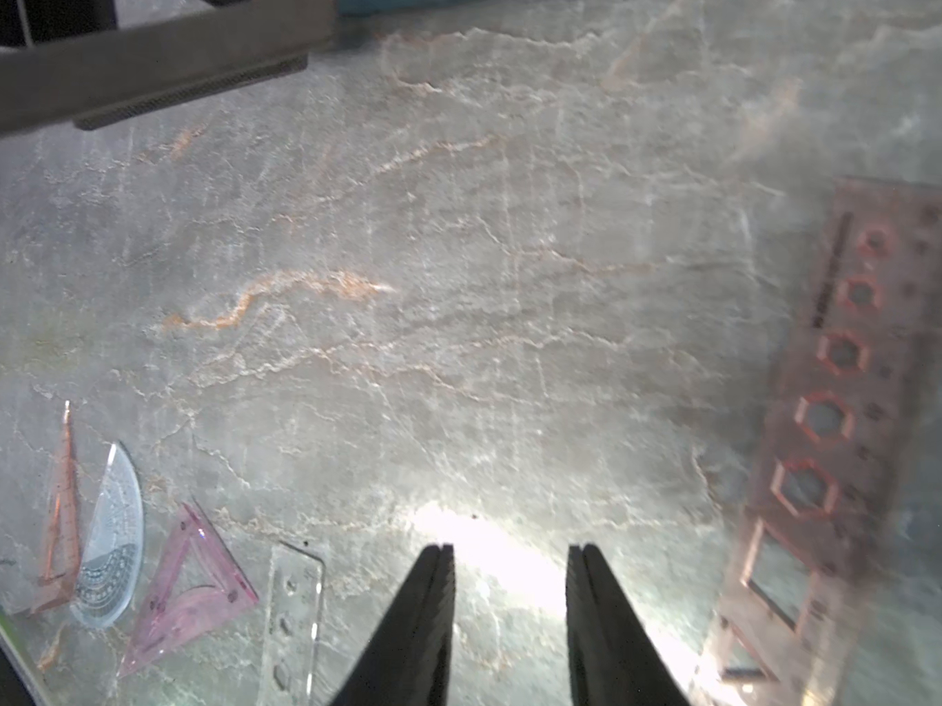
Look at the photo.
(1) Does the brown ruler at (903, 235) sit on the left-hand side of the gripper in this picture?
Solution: No.
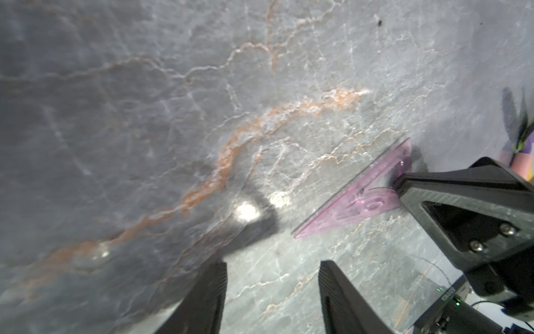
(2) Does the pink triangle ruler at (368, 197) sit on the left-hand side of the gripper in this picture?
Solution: No.
